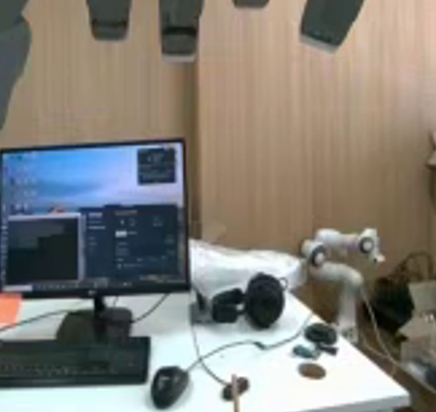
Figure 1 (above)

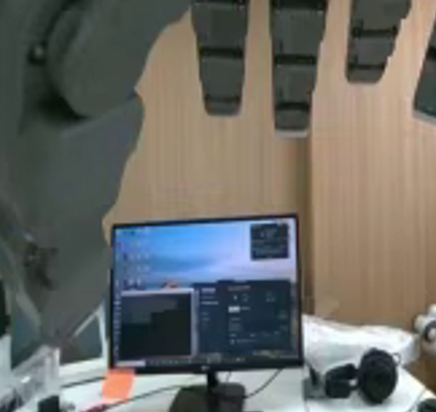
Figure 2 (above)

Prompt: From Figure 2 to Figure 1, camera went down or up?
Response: Down.

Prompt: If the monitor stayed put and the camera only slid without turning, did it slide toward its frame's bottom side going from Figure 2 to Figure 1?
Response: Yes.

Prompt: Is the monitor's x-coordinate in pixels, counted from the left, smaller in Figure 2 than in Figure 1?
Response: No.

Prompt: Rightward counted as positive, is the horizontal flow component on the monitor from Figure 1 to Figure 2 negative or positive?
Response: Positive.

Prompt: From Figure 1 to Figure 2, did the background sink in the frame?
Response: Yes.

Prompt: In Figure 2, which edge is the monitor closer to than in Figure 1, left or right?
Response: Right.

